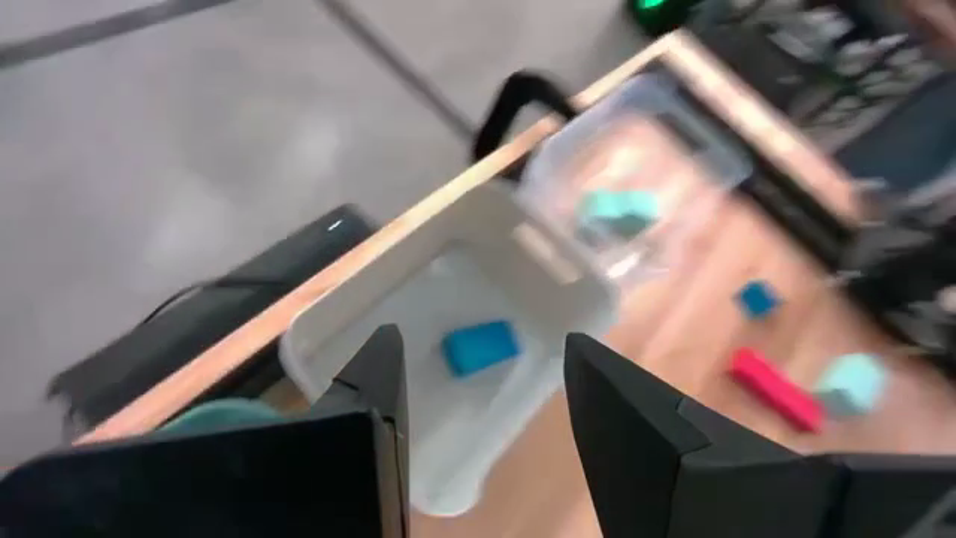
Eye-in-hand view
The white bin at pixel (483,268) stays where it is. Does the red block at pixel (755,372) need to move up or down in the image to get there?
up
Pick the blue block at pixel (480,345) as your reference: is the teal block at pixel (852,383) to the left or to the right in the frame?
right
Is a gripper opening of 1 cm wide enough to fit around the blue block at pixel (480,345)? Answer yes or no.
no
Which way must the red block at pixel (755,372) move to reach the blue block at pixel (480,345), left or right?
left
